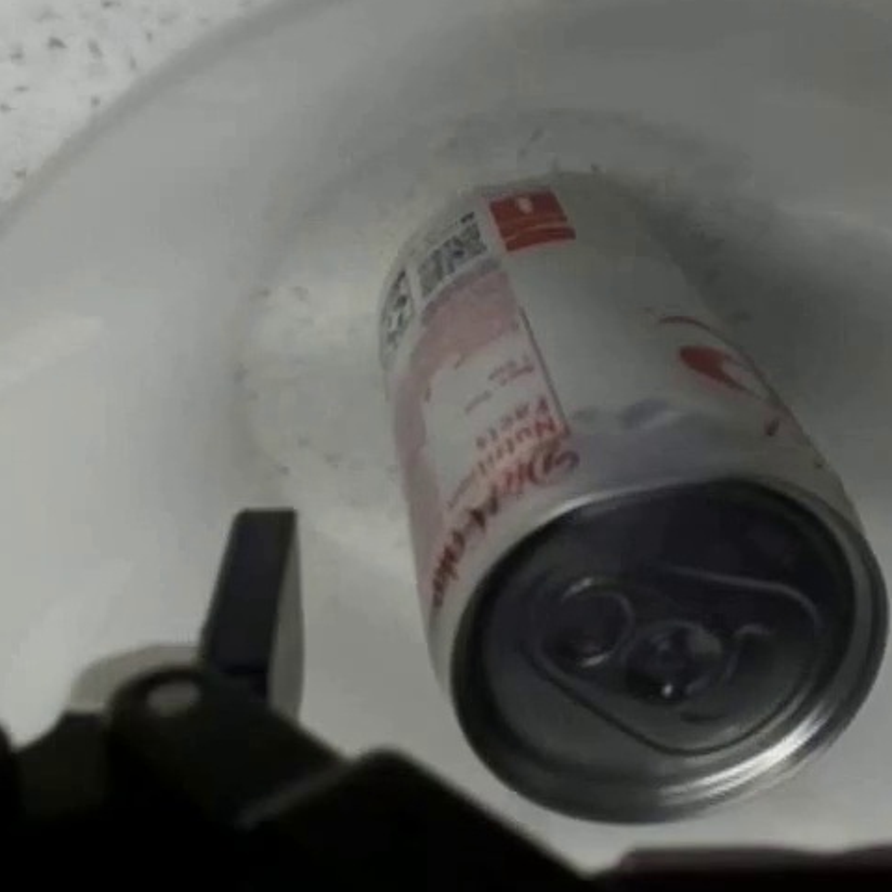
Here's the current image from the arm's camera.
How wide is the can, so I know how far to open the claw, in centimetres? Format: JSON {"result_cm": 5.1}
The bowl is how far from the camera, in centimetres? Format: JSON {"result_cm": 19.6}
